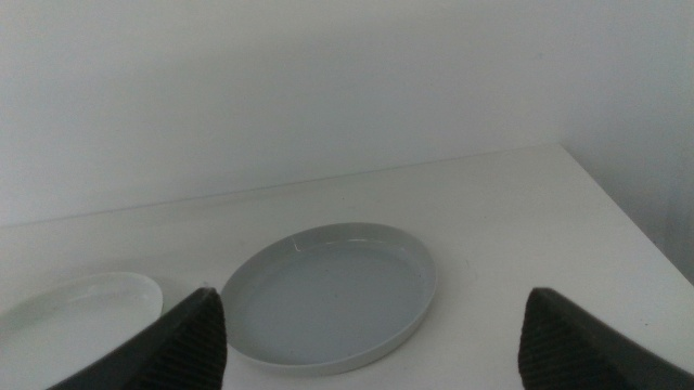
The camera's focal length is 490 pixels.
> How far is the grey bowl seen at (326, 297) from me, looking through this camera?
418 millimeters
